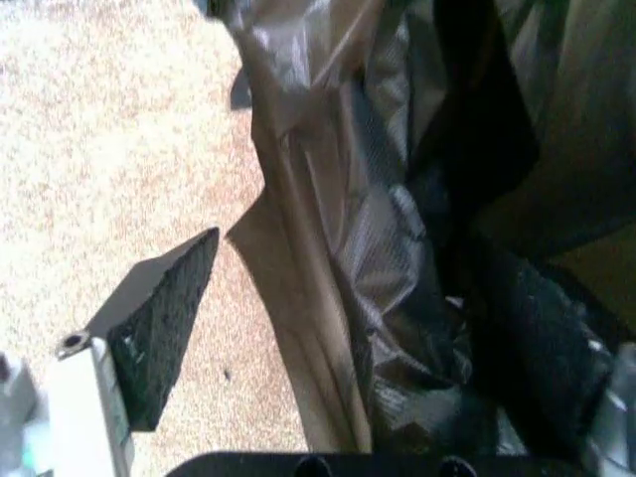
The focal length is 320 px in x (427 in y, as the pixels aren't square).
Looking through the camera, the spot at column 3, row 233 is about 12.1 inches away.
Of the spot at column 66, row 56 and the spot at column 242, row 388, the one nearer the lens is the spot at column 242, row 388.
Looking through the camera, the spot at column 214, row 162 is about 14.2 inches away.
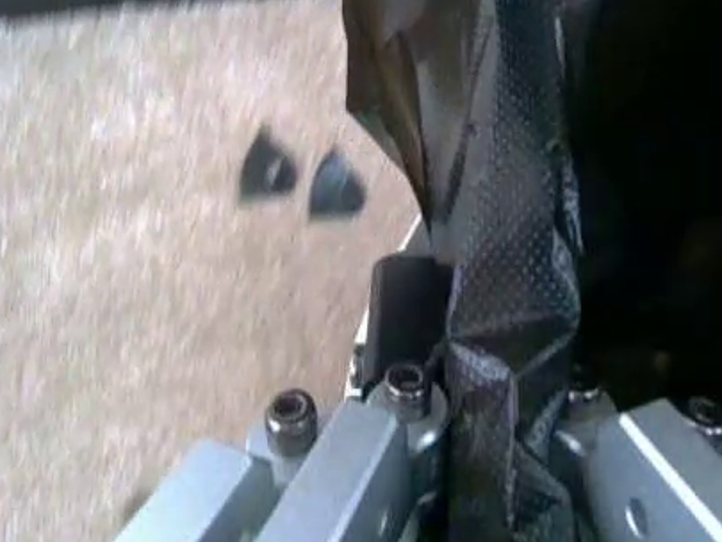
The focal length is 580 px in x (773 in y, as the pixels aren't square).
Looking through the camera, the spot at column 40, row 198 is about 17.3 inches away.
Looking through the camera, the spot at column 305, row 254 is about 17.7 inches away.
